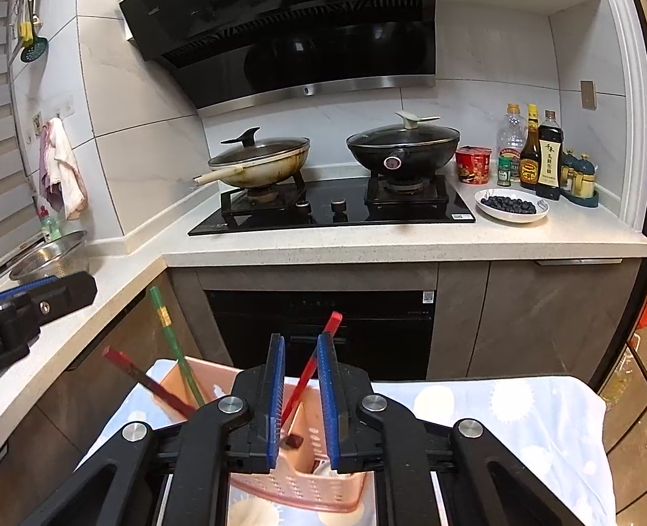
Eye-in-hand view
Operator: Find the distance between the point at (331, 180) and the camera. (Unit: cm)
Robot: 109.9 centimeters
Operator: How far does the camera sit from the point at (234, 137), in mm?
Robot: 1152 millimeters
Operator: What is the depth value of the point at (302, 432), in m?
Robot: 0.252 meters
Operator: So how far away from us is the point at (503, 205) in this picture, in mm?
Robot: 683 millimeters
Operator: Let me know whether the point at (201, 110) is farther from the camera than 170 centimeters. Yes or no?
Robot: no
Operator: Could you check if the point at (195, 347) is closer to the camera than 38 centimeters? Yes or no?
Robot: no
